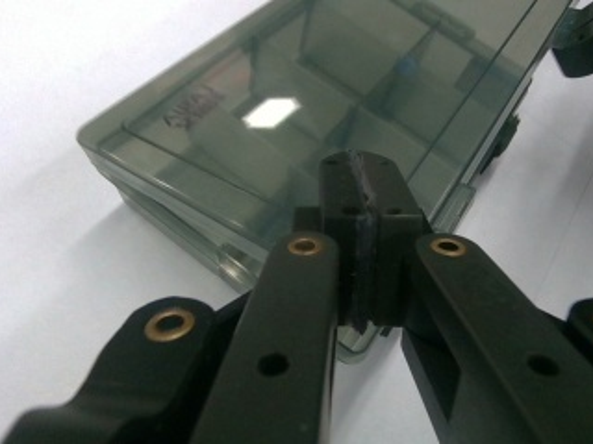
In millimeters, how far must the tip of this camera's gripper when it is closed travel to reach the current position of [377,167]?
18

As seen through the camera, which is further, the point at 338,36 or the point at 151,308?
the point at 338,36

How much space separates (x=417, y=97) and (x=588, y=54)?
78mm

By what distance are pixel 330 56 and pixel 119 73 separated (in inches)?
4.74

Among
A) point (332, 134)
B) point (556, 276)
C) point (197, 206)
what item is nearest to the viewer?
point (197, 206)

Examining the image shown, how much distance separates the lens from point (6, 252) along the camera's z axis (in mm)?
181

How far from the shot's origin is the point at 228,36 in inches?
7.94

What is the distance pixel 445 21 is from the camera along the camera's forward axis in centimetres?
23.5

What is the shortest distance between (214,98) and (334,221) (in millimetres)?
115

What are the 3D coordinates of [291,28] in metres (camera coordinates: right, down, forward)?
(-0.002, -0.102, 0.212)

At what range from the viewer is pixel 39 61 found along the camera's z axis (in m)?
0.229

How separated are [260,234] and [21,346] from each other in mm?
105

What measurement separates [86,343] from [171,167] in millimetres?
80

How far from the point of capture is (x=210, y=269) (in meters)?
0.187

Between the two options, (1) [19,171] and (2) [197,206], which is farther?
(1) [19,171]

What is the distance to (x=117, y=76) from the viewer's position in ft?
0.763

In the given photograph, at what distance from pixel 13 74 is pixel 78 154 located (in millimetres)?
63

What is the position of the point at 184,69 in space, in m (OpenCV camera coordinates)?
(-0.051, -0.070, 0.187)

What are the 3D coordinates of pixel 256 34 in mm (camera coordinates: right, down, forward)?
(-20, -96, 206)

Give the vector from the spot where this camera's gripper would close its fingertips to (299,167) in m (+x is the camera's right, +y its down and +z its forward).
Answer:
(-0.011, -0.018, 0.063)

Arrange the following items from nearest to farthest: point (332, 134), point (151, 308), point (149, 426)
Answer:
point (149, 426) → point (151, 308) → point (332, 134)

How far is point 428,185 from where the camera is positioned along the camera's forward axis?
17.4cm

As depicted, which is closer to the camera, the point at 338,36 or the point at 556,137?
the point at 338,36

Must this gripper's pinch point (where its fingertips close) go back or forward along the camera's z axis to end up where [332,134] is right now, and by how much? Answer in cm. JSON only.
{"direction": "forward", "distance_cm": 7.6}

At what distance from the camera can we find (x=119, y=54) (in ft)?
0.786

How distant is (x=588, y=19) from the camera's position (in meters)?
0.174

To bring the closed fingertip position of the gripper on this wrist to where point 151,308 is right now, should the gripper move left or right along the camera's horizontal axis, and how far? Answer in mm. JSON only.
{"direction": "left", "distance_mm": 37}
